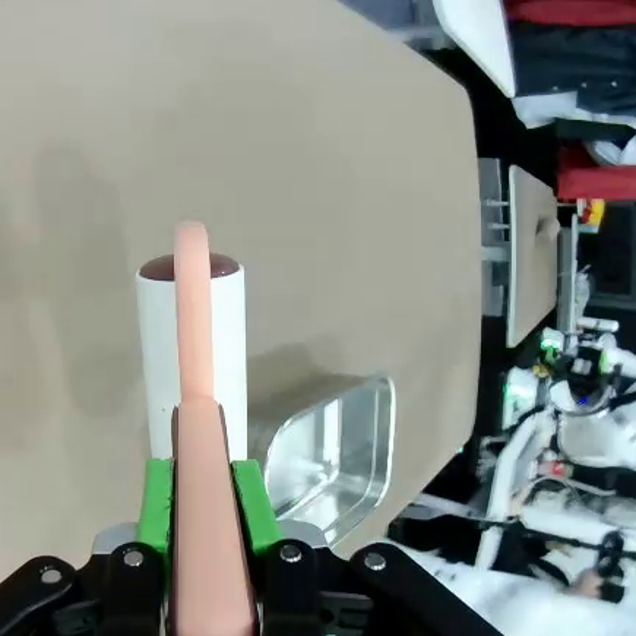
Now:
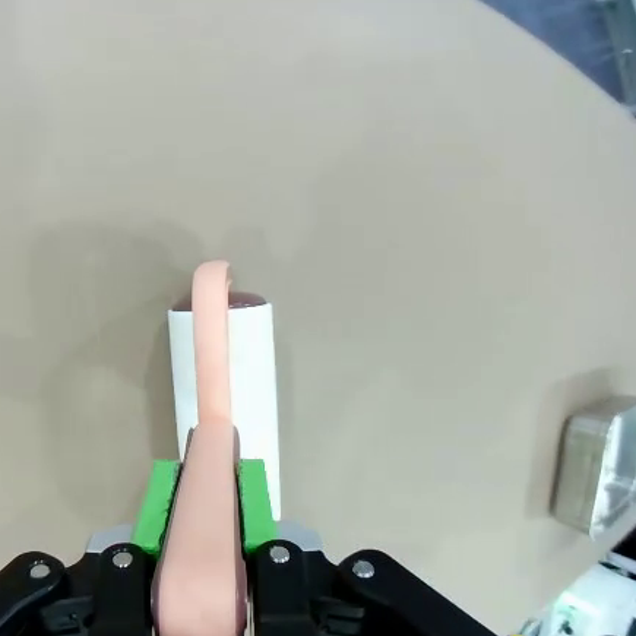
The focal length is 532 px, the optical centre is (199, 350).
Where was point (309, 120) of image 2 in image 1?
out of view
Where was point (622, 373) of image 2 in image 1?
[341, 343]
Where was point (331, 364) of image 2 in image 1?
out of view
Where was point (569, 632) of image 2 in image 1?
hidden
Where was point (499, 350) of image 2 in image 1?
[29, 362]
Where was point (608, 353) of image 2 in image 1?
[307, 322]
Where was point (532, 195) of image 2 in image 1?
[104, 119]
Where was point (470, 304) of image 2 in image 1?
out of view
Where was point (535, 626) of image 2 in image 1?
hidden
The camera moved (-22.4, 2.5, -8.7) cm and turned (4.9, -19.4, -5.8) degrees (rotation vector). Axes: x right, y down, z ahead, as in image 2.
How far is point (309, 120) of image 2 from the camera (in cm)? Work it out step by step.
In image 1: out of view, so can't triangulate
Estimated depth ≈ 27.0 cm
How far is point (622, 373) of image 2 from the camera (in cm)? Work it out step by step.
In image 1: (341, 343)
Lens distortion: too large to triangulate
Estimated depth ≈ 48.7 cm
